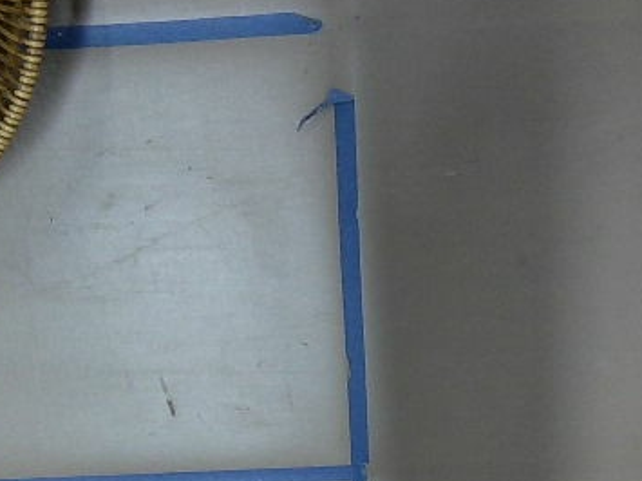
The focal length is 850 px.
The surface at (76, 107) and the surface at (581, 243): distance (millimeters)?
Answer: 255
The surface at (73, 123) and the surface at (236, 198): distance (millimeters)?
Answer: 85
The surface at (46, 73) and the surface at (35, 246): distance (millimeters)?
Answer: 87
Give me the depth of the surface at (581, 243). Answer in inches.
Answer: 16.6
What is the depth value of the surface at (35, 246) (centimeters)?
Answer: 43.1
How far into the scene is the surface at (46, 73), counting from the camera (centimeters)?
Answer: 40.8
